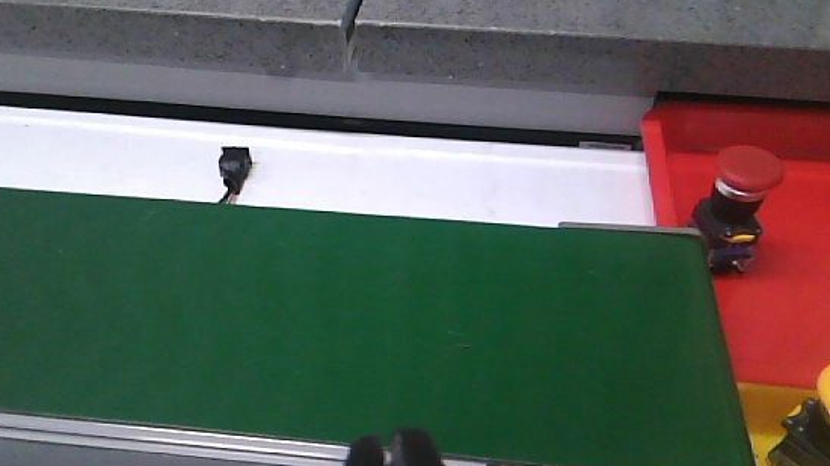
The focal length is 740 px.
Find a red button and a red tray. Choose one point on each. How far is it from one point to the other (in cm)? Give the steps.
Red button: pixel (747, 168), depth ≈ 42.5 cm
Red tray: pixel (796, 314), depth ≈ 44.7 cm
Offset across the image ≈ 9.3 cm
Depth offset = 44.7 − 42.5 = 2.2 cm
Straight-line distance = √(offset across the image² + depth offset²) = √(9.3² + 2.2²) = 9.6 cm
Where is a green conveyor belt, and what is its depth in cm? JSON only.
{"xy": [530, 344], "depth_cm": 35.1}
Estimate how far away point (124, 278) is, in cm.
38.6
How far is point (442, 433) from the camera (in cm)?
31.9
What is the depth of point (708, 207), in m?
0.453
